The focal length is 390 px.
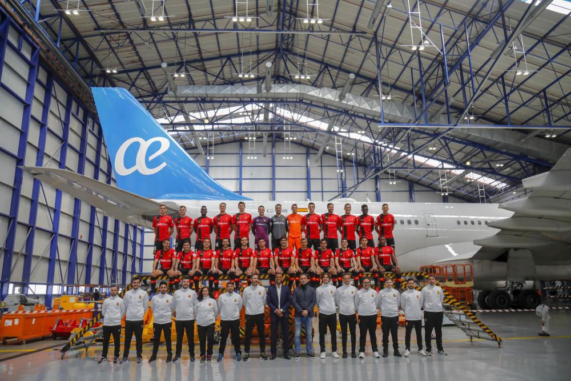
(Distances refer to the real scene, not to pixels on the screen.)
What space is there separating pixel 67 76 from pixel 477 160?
36.3 meters

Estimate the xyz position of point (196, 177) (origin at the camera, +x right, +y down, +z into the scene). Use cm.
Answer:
(-340, -48, 1508)

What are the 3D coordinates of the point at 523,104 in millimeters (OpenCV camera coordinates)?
(15698, -5640, 25922)

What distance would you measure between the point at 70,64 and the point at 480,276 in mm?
24979

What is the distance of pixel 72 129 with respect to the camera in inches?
1074

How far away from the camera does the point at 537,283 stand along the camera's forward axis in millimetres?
19578

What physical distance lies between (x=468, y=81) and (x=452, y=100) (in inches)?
133

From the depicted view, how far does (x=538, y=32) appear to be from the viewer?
19891mm

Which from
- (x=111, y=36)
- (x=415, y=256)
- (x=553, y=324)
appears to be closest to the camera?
(x=553, y=324)

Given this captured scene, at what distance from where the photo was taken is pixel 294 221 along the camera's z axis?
11.4 m

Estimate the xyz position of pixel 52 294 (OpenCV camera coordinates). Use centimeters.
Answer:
(-1395, 622, 2355)

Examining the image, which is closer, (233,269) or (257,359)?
(257,359)

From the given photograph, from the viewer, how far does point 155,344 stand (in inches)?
320

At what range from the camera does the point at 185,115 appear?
113 ft

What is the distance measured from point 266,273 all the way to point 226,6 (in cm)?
2008

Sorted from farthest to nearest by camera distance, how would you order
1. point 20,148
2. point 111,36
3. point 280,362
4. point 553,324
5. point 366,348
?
point 111,36
point 20,148
point 553,324
point 366,348
point 280,362

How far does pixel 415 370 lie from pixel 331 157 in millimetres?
40754

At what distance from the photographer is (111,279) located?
32562 mm

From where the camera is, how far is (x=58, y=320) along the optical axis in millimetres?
13391

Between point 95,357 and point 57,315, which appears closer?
point 95,357

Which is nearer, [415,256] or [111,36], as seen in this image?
[415,256]

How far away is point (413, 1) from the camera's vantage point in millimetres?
21031

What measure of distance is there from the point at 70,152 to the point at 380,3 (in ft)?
71.6
